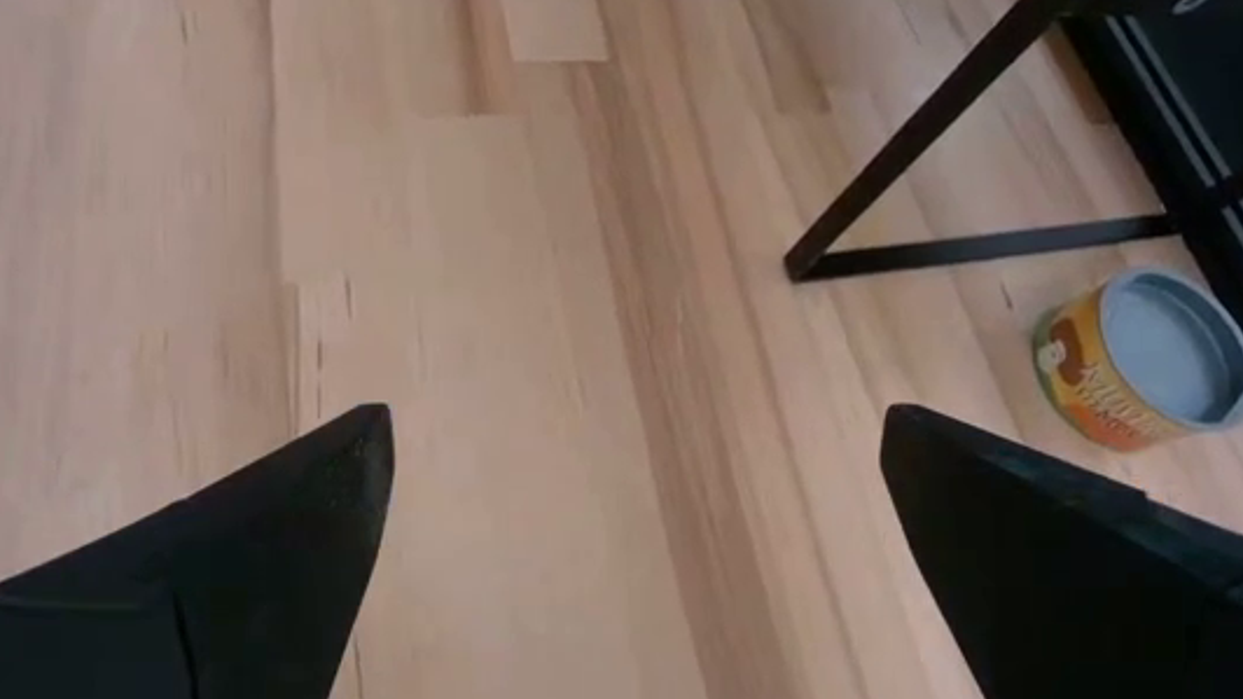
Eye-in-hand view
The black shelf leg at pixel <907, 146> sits 21.7 centimeters from the camera.
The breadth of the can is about 7.3 centimeters.
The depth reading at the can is 27.5 centimeters.
